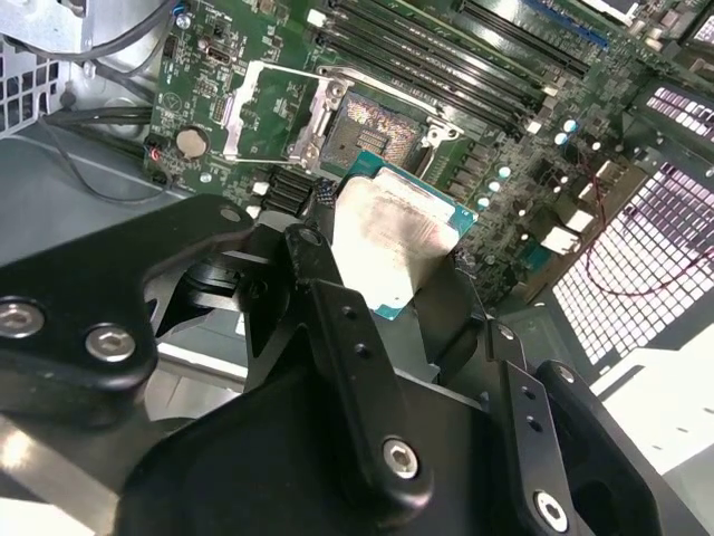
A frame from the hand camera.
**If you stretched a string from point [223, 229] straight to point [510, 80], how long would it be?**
about 244 mm

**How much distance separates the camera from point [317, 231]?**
about 117 mm

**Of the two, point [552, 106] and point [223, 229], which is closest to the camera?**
point [223, 229]

